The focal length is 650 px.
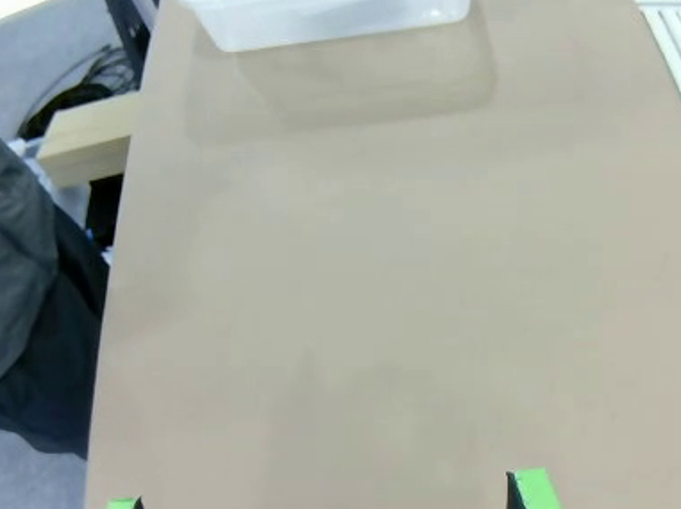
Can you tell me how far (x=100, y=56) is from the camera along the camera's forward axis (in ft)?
7.151

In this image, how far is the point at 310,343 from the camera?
21.56 inches

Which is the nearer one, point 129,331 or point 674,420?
point 674,420

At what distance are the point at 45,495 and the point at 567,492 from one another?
1445 mm

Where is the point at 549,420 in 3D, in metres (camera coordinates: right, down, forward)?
(0.166, 0.128, 0.483)

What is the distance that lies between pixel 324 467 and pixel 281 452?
0.038 metres

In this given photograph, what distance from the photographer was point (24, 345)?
70.1cm

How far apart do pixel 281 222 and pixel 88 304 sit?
0.396 meters

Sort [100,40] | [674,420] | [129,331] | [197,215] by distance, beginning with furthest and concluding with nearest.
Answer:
[100,40], [197,215], [129,331], [674,420]

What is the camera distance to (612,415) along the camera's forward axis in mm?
476

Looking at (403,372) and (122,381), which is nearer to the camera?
(403,372)

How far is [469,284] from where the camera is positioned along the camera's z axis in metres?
0.550

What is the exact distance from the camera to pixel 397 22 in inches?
27.34

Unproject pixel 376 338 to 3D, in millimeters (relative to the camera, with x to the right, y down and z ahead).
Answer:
(30, 70, 541)

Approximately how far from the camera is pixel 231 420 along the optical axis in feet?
1.720

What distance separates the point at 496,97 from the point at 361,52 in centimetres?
16.0

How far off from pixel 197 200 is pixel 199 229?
3.4 centimetres

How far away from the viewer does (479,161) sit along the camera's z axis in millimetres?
610

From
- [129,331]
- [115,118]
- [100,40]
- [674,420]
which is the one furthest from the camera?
[100,40]

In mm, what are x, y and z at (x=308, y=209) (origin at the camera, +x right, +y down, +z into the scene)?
(-30, -42, 612)

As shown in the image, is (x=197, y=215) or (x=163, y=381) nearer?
(x=163, y=381)

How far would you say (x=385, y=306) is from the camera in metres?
0.553
